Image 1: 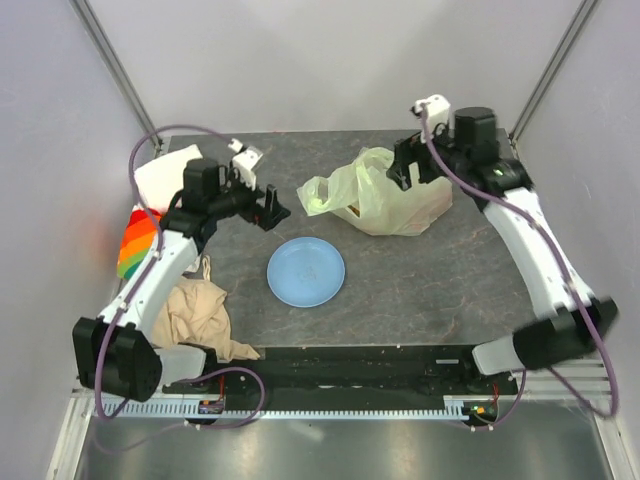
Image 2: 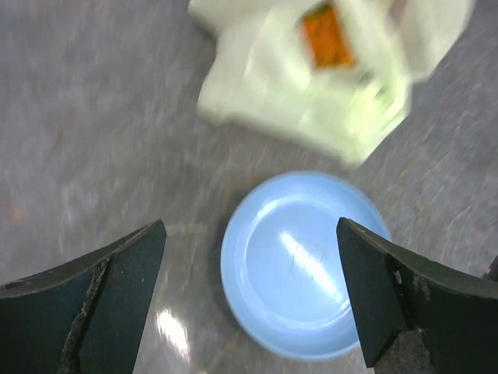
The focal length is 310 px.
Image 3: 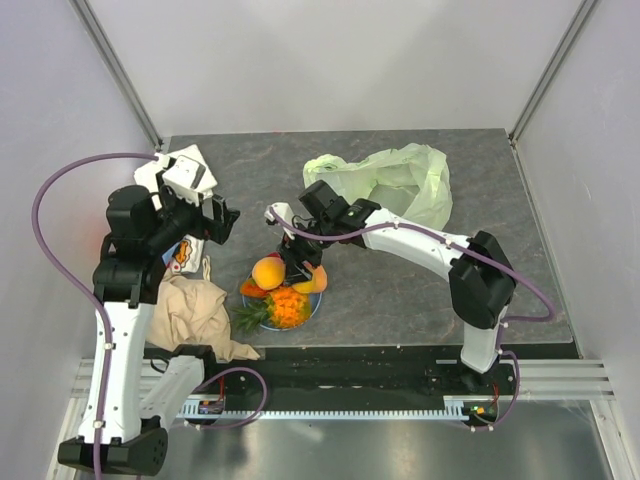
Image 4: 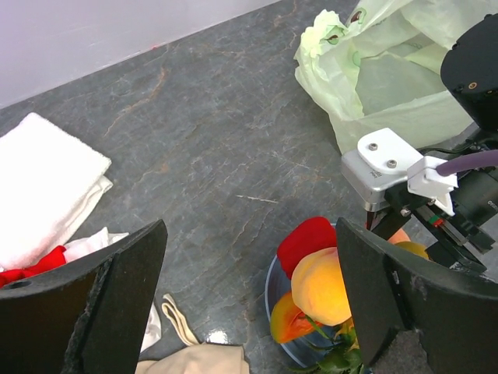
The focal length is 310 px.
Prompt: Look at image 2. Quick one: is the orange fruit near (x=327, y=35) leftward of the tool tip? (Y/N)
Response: N

